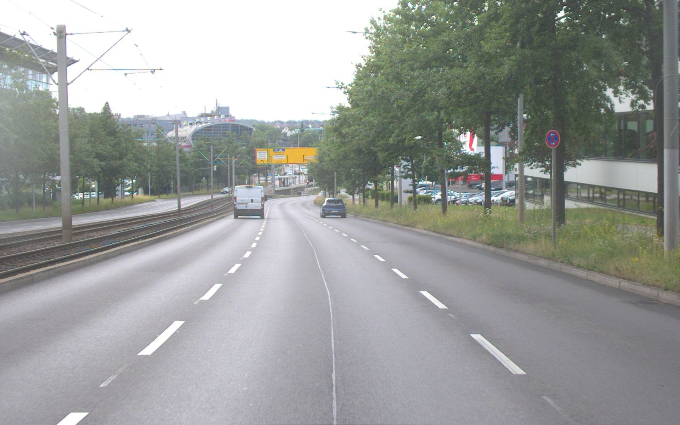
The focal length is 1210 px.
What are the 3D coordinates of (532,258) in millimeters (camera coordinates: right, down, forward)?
(4550, 1171, 28417)

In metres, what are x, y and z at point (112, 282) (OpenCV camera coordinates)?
(-3.71, 1.21, 19.98)

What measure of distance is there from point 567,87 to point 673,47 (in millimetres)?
10196

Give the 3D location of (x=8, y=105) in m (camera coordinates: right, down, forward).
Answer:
(-21.09, -6.57, 77.76)

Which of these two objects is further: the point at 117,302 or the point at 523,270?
the point at 523,270

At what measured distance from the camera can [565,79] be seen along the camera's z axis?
30.6 meters

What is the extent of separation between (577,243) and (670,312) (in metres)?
9.69

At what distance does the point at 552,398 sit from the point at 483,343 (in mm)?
3380

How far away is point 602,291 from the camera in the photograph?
63.8ft

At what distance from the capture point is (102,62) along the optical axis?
4212cm

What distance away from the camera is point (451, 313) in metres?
15.5

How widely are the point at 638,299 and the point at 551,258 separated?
8.60 m

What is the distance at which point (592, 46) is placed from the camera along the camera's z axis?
28.7 m

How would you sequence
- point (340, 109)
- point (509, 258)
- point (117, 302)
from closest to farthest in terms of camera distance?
point (117, 302), point (509, 258), point (340, 109)

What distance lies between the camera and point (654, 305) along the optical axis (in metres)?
17.0

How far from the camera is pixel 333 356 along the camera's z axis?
11.3 metres

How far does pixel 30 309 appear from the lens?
15252 mm

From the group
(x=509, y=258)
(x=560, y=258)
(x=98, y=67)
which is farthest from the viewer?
(x=98, y=67)

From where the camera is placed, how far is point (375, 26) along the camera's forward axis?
6648 centimetres

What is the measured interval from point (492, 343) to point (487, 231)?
25225 mm

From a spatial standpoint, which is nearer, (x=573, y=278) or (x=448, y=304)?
(x=448, y=304)

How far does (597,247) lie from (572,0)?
6572mm

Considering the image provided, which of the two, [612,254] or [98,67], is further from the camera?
[98,67]
